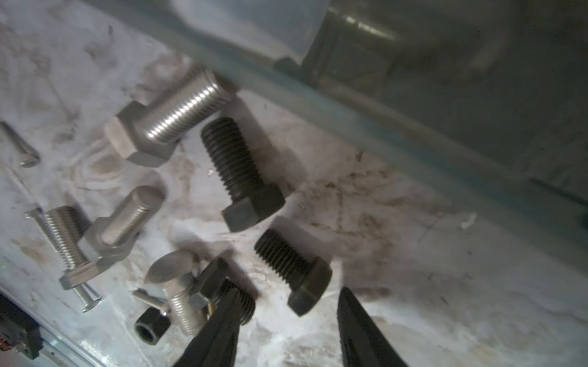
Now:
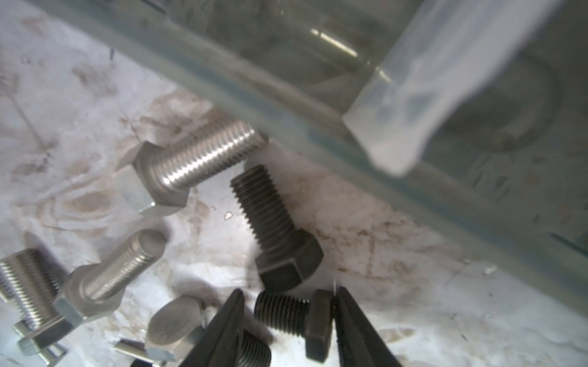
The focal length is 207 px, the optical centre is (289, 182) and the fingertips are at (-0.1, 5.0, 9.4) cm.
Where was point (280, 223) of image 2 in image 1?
[244, 168]
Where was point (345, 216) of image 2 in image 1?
[312, 168]
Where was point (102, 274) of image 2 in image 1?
[113, 222]
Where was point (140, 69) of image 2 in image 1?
[132, 41]
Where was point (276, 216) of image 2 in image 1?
[239, 161]
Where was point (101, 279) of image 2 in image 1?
[112, 226]
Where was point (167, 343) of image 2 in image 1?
[160, 281]
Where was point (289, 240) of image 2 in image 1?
[251, 185]
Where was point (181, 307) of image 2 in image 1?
[177, 256]
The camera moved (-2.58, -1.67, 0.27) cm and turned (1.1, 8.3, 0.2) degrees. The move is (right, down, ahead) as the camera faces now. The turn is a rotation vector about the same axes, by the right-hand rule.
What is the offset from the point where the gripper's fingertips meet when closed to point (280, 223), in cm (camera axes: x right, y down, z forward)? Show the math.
Same point in image 1: (244, 168)
Lens distortion: small
Without the rotation = (244, 168) rotated by (-1.1, -8.3, -0.2) degrees = (211, 172)
Shift in x = 211 - 280 = -69 px
Pixels from centre = 211 - 289 = -78 px
Depth = (focal length * move right - pixels from centre * move ahead) / shift = (207 * (-2.58) - (-78) * 0.27) / (-69) = (-534.06 - (-21.06)) / (-69) = -513 / (-69) = 7.4 cm
Right of the camera = (x - centre x) * depth / focal length = (280 - 289) * 7.4 / 207 = -0.3 cm
Down from the camera = (y - centre y) * depth / focal length = (223 - 182) * 7.4 / 207 = 1.5 cm
From the fingertips = (right, down, depth) - fingertips = (-0.3, 1.5, 7.4) - (-0.1, 5.0, 9.4) = (-0.2, -3.5, -2.0) cm
Would closing now pinch that exact spot? no
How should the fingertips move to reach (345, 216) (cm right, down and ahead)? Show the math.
Same point in image 1: (312, 168)
Lens distortion: small
Without the rotation = (312, 168) rotated by (-1.1, -8.3, -0.2) degrees = (282, 172)
Shift in x = 282 - 345 = -63 px
Pixels from centre = 282 - 289 = -7 px
Depth = (focal length * move right - pixels from centre * move ahead) / shift = (207 * (-2.58) - (-7) * 0.27) / (-63) = (-534.06 - (-1.89)) / (-63) = -532.17 / (-63) = 8.4 cm
Right of the camera = (x - centre x) * depth / focal length = (345 - 289) * 8.4 / 207 = 2.3 cm
Down from the camera = (y - centre y) * depth / focal length = (216 - 182) * 8.4 / 207 = 1.4 cm
From the fingertips = (right, down, depth) - fingertips = (2.3, 1.4, 8.4) - (-0.1, 5.0, 9.4) = (2.4, -3.6, -1.0) cm
Would closing now pinch that exact spot? no
